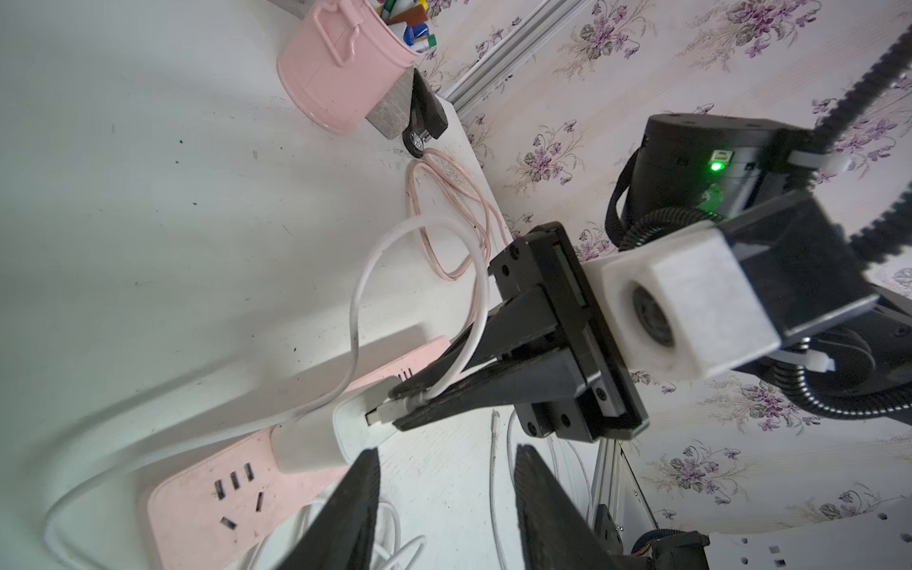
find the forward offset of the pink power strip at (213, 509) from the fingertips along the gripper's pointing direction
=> 2.2 centimetres
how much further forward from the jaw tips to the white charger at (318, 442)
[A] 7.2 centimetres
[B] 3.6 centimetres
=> B
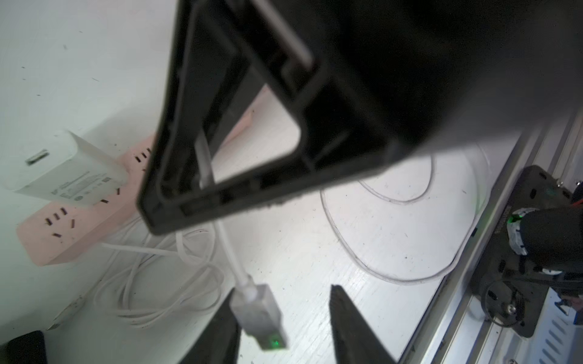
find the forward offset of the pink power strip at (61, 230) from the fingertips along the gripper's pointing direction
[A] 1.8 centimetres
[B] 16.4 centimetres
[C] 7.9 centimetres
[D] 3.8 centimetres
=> C
